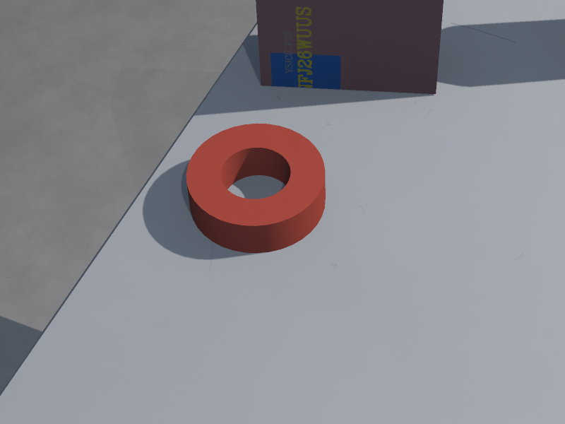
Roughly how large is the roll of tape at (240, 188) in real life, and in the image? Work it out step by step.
Real size ≈ 6.2 cm
Edge pixels: (187, 188), (325, 188)
Apparent size = 325 − 187 = 138 px
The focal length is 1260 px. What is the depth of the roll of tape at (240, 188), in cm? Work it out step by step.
Depth = focal length × real size / apparent size = 1260 × 6.2 / 138 = 56.6 cm
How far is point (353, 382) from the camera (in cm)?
52.1
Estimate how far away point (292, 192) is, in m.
0.565
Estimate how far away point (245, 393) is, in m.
0.519
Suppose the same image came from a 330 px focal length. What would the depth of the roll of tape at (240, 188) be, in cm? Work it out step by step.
Depth = focal length × real size / apparent size = 330 × 6.2 / 138 = 14.8 cm
